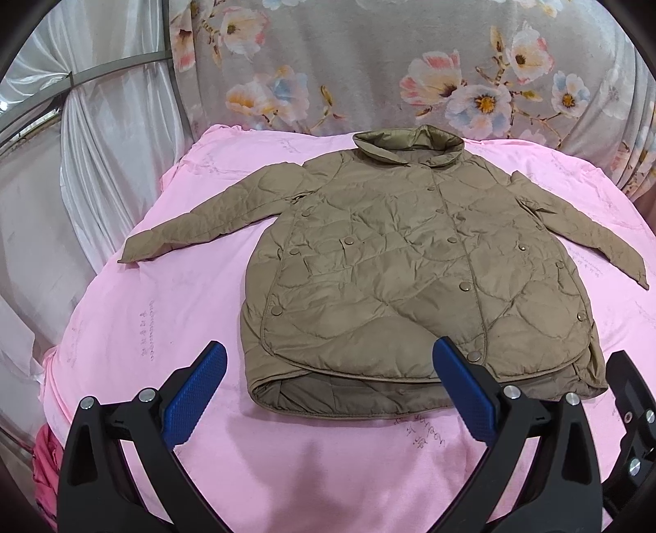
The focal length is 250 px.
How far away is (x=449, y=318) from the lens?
0.746 feet

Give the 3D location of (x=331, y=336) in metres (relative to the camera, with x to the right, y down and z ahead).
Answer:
(0.004, 0.066, 0.231)

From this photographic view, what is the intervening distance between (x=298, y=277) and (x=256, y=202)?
224 mm

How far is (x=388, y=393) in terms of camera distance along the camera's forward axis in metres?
0.19

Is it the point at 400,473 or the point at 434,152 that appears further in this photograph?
the point at 434,152

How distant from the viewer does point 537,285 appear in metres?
0.24

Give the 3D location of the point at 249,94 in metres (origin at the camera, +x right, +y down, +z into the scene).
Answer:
(-0.244, -0.534, 0.624)

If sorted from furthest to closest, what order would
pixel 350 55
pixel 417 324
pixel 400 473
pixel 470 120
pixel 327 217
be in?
pixel 470 120
pixel 350 55
pixel 327 217
pixel 417 324
pixel 400 473

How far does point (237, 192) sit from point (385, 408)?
0.48 meters

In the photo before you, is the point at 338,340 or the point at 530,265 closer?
the point at 338,340

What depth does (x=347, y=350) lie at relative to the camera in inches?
8.40

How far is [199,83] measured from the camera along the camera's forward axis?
0.57 metres

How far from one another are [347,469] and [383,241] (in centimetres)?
27.8

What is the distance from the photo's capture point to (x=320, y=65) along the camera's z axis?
52.4 cm

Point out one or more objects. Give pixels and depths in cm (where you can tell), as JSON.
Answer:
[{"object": "pink sheet", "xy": [164, 335], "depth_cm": 28.4}, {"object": "red cloth", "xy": [45, 463]}, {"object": "grey floral cloth", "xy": [410, 61], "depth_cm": 47.0}, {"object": "olive-brown quilted jacket", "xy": [410, 279], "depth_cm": 28.2}]

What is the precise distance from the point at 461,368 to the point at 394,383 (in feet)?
0.43

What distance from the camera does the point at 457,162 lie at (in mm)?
487

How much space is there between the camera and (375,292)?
280mm
